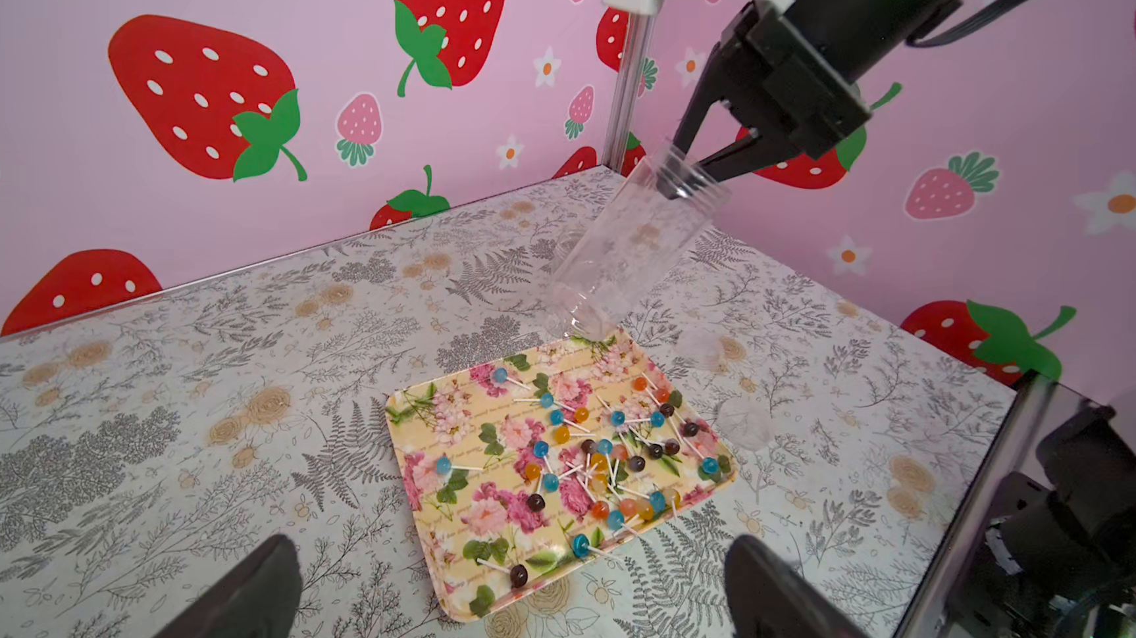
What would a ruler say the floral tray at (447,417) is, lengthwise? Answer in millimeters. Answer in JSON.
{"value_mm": 291}

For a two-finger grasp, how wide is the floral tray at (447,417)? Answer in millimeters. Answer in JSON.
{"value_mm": 207}

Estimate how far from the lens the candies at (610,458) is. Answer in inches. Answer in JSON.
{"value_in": 16.2}

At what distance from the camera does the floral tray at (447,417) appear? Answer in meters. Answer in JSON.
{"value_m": 0.437}

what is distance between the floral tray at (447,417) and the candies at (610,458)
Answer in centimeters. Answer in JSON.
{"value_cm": 16.0}

